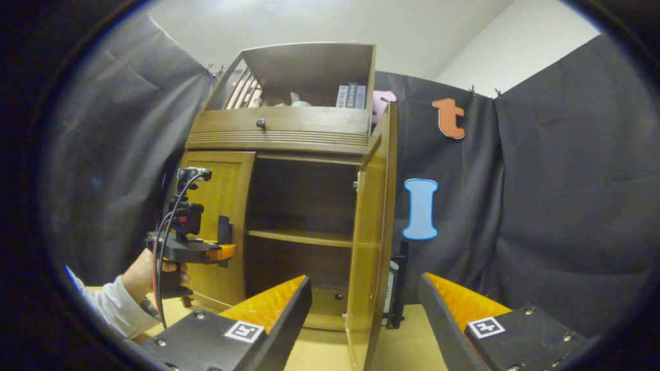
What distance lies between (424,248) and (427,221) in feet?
0.440

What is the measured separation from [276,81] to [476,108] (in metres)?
1.071

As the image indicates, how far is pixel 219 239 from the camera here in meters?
0.461

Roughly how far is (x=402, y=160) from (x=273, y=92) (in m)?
0.746

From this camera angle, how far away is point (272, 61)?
0.726 meters

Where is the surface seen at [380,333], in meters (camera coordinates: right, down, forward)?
(0.145, 0.564, 0.513)

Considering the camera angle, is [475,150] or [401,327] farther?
[475,150]

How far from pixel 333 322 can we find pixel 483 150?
1.051 metres

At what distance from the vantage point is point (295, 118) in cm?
51.2

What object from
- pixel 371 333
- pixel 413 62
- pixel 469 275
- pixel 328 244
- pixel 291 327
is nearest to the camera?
pixel 291 327

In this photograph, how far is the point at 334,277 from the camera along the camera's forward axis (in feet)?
2.590

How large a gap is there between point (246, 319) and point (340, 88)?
85.8 cm

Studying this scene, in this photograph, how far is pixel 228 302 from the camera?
1.506ft

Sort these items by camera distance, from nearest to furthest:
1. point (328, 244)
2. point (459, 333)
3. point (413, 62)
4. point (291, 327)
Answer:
1. point (459, 333)
2. point (291, 327)
3. point (328, 244)
4. point (413, 62)

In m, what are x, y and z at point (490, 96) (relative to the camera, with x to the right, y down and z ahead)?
(1.032, -0.706, 0.957)

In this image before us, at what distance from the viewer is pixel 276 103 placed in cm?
93.1

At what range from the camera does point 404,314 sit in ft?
2.097

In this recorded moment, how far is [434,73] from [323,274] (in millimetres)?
2481

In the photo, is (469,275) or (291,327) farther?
(469,275)

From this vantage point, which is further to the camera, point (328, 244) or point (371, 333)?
point (328, 244)

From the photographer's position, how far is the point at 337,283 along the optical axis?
785 millimetres

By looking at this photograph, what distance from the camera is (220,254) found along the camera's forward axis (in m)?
0.388

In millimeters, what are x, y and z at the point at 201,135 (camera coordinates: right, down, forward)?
(-387, -168, 515)
